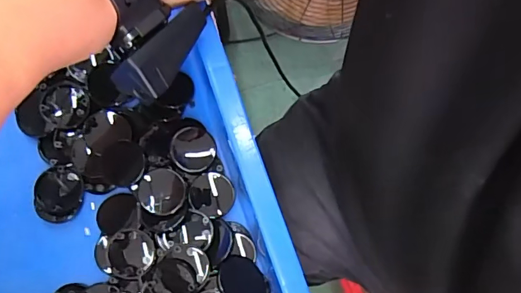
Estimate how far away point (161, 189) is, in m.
0.352
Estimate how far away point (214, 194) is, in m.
0.363
